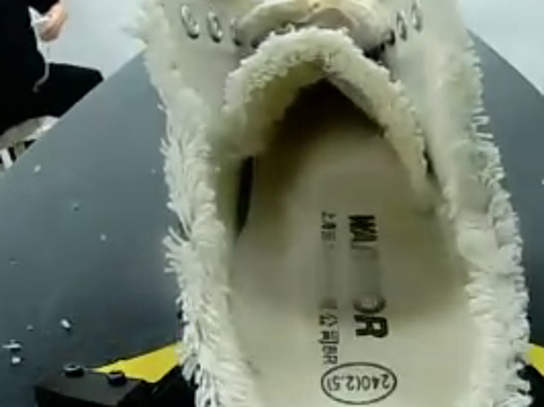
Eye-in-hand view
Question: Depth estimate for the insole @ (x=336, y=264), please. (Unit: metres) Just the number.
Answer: 0.117

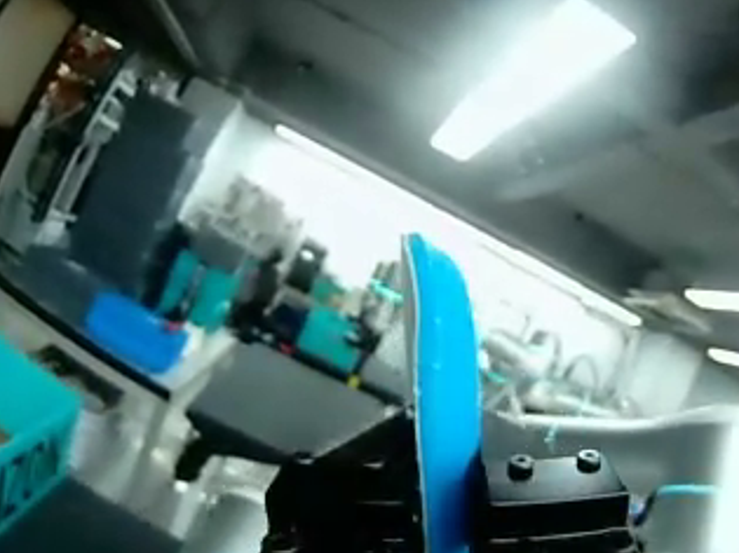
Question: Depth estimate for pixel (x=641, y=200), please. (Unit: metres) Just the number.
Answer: 3.427

